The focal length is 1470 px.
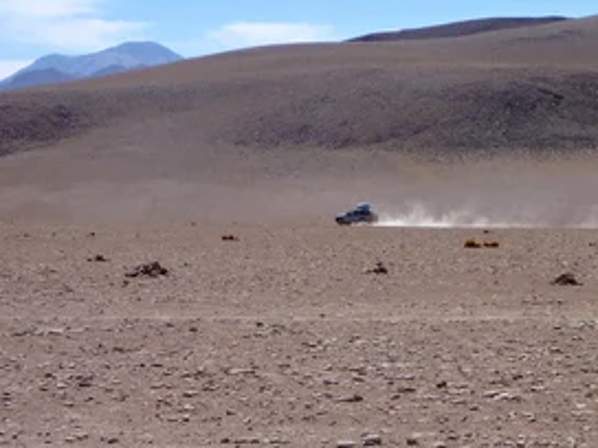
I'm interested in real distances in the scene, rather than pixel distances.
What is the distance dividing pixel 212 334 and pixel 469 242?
15914 mm

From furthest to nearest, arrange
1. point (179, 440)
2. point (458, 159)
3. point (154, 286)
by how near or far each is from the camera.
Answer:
1. point (458, 159)
2. point (154, 286)
3. point (179, 440)

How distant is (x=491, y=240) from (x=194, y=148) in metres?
36.2

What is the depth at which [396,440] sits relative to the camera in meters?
10.8

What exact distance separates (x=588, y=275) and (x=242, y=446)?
46.2 ft

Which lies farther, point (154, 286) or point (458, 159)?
point (458, 159)

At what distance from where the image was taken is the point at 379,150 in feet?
217

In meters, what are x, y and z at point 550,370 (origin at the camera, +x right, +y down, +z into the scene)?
(2.30, 1.33, 13.44)

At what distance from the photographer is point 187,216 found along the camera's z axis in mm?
51835

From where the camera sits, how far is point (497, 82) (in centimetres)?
7483

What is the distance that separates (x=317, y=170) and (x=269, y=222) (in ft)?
51.9

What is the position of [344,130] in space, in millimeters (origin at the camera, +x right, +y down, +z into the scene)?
(2151, -4459, 70161)

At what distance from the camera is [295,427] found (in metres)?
11.3

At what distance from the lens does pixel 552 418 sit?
1137 cm

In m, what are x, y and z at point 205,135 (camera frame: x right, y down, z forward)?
(-4.54, -4.33, 71.56)

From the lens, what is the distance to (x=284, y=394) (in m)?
12.6

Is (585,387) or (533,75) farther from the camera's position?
(533,75)

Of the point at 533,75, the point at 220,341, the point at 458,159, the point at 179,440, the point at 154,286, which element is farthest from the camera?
the point at 533,75

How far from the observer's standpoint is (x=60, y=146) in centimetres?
7146

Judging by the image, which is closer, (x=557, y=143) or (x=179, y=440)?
(x=179, y=440)

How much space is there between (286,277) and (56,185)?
37703 millimetres

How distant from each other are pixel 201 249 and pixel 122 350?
644 inches

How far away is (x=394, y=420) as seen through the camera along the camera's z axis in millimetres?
11435
